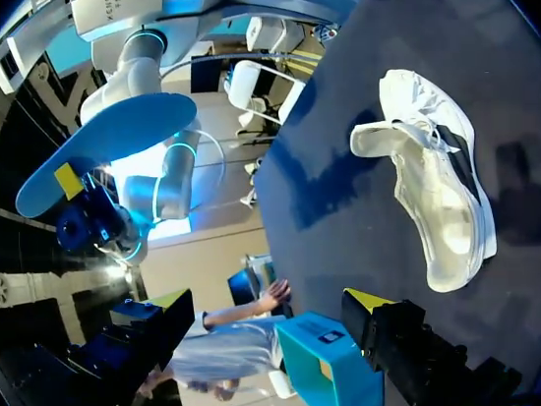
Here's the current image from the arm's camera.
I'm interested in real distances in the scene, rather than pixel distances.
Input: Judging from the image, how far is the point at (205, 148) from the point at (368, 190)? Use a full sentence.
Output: A straight line from the point at (205, 148) to the point at (368, 190) would be 2137 mm long.
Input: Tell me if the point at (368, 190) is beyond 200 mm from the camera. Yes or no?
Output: Yes
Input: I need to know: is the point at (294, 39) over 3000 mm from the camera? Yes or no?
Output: No
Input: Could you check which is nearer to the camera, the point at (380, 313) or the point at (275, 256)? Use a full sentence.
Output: Comparing the point at (380, 313) with the point at (275, 256), the nearer to the camera is the point at (380, 313).
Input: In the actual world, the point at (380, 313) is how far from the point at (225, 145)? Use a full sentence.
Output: The distance from the point at (380, 313) to the point at (225, 145) is 2341 mm.
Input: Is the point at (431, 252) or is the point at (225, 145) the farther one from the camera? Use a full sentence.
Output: Between the point at (431, 252) and the point at (225, 145), the object deeper in the scene is the point at (225, 145).
